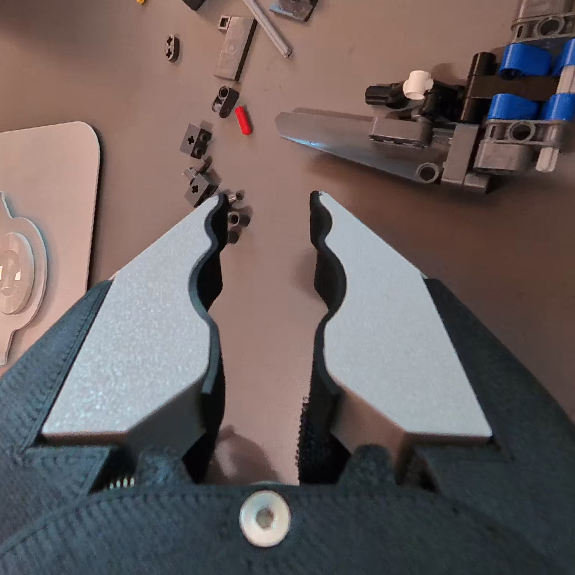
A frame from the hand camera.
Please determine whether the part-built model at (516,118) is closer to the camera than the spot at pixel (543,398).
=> Nope.
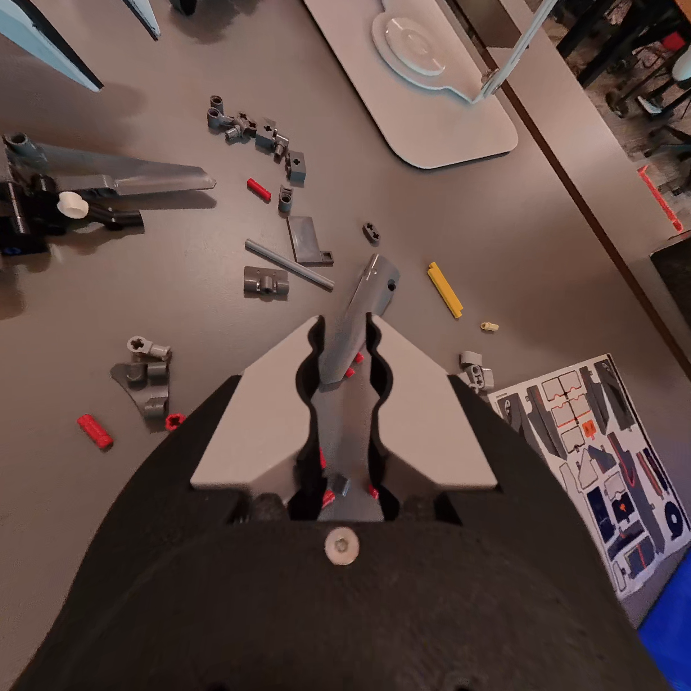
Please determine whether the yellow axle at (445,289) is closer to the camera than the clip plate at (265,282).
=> Nope.
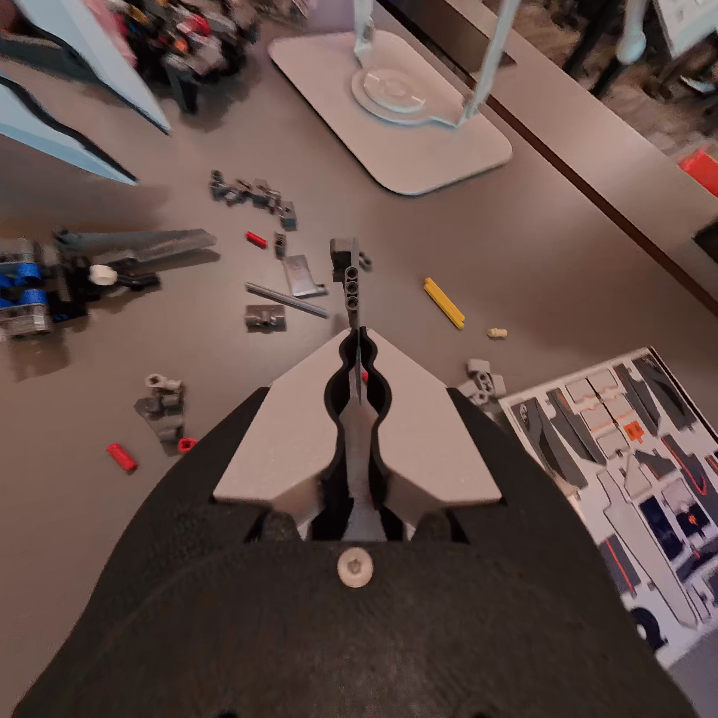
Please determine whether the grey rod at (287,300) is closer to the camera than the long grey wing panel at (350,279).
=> Nope.
